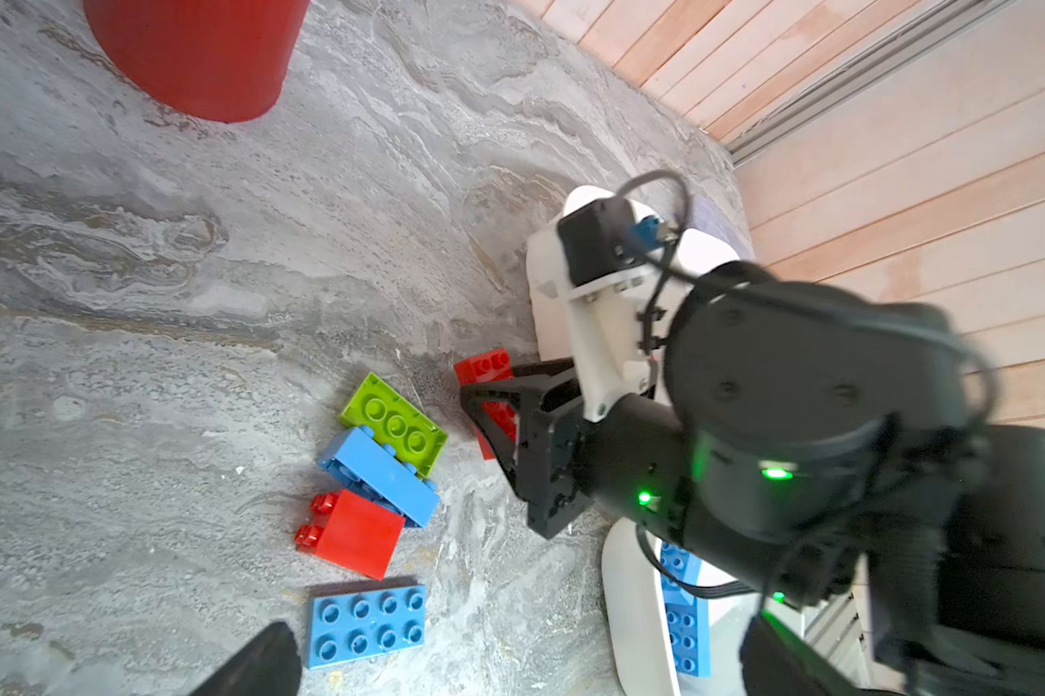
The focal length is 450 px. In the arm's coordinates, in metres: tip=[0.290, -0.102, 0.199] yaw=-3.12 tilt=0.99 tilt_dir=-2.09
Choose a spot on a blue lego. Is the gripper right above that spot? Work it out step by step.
Blue lego: pixel (363, 624)
Spot straight below the gripper: (288, 593)
Offset right in the image ≈ 0.038 m
Offset up in the image ≈ -0.016 m
Image right, in the arm's axes = (cos(yaw), sin(yaw)) = (cos(-3.12), sin(-3.12)) = (-1.000, -0.022)
Image up, in the arm's axes = (-sin(yaw), cos(yaw)) = (0.022, -1.000)
Move = offset right × image right + offset up × image up = 0.038 × (-1.000, -0.022) + (-0.016) × (0.022, -1.000) = (-0.038, 0.015) m
Goal = tip + move = (0.290, -0.102) + (-0.038, 0.015) = (0.252, -0.087) m
Distance to move = √((-0.038)² + 0.015²) = 0.041 m
Lined up (within 0.02 m)? 0.041 ≥ 0.02, so no
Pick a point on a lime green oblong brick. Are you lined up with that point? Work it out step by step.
Lime green oblong brick: pixel (377, 408)
Spot straight below the gripper: (288, 593)
Offset right in the image ≈ 0.033 m
Offset up in the image ≈ 0.096 m
Image right, in the arm's axes = (cos(yaw), sin(yaw)) = (cos(-3.12), sin(-3.12)) = (-1.000, -0.022)
Image up, in the arm's axes = (-sin(yaw), cos(yaw)) = (0.022, -1.000)
Move = offset right × image right + offset up × image up = 0.033 × (-1.000, -0.022) + 0.096 × (0.022, -1.000) = (-0.031, -0.097) m
Goal = tip + move = (0.290, -0.102) + (-0.031, -0.097) = (0.259, -0.199) m
Distance to move = √((-0.031)² + (-0.097)²) = 0.102 m
Lined up (within 0.02 m)? 0.102 ≥ 0.02, so no
